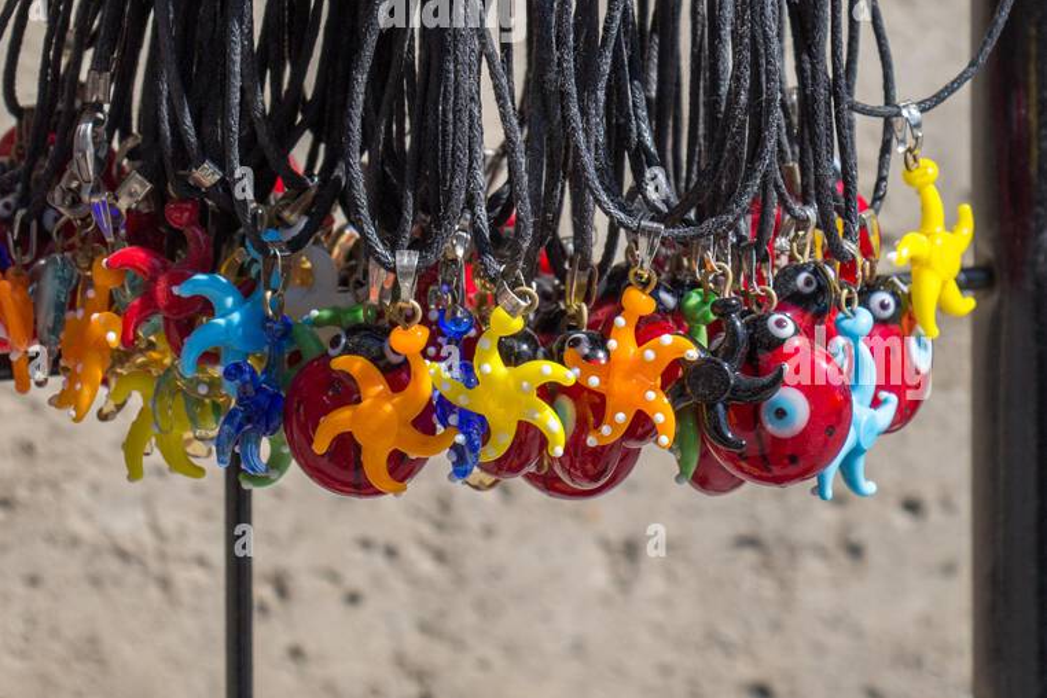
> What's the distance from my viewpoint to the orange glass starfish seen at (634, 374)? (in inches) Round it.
I'd estimate 19 inches.
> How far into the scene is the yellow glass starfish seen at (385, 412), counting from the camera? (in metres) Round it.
It's 0.47 metres away.
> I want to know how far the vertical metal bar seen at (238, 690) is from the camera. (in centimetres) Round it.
It's roughly 56 centimetres from the lens.
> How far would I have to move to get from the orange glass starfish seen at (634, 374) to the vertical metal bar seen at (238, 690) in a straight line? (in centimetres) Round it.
Around 13 centimetres, point to point.
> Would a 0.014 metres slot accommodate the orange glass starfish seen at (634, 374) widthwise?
no
